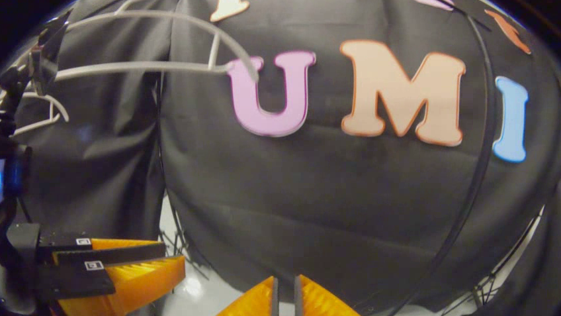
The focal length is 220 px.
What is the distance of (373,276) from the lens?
22.87 inches

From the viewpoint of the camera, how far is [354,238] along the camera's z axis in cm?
57.1

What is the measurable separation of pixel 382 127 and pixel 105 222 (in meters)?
0.924

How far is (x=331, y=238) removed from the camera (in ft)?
1.959

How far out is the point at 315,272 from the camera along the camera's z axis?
64.4cm

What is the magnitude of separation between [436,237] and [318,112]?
55.7cm

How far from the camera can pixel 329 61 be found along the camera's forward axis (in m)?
0.501

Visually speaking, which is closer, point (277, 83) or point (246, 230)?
point (277, 83)

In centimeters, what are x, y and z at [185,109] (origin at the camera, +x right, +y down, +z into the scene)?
(-35.1, -21.8, 72.1)

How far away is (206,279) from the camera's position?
0.900 metres

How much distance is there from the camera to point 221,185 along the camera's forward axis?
2.304 feet

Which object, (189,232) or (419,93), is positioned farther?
(189,232)

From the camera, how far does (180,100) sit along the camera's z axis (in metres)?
0.722

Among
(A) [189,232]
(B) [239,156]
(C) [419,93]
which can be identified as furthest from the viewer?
(A) [189,232]

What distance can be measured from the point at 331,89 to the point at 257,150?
29.6cm

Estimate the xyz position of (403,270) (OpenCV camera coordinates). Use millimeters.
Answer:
(430, 415, 533)

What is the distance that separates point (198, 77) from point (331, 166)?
0.573 metres
